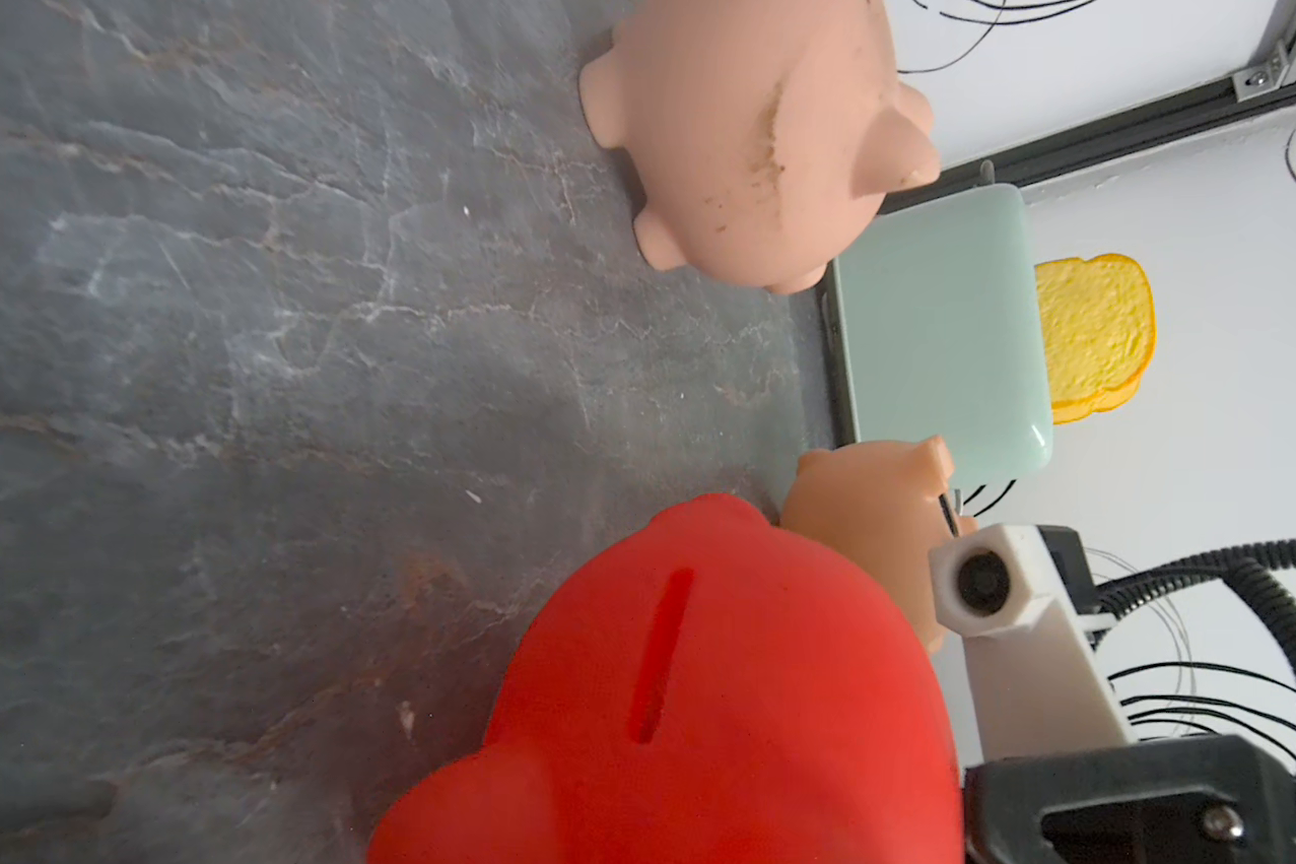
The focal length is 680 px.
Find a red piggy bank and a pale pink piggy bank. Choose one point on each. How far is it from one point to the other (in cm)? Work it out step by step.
Red piggy bank: pixel (690, 845), depth ≈ 8.8 cm
Pale pink piggy bank: pixel (765, 117), depth ≈ 22.2 cm
Difference across the image ≈ 16.8 cm
Depth difference = 22.2 − 8.8 = 13.4 cm
Total distance = √(difference across the image² + depth difference²) = √(16.8² + 13.4²) = 21.5 cm
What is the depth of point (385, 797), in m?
0.137
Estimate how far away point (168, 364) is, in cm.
10.9
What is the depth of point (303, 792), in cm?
12.1
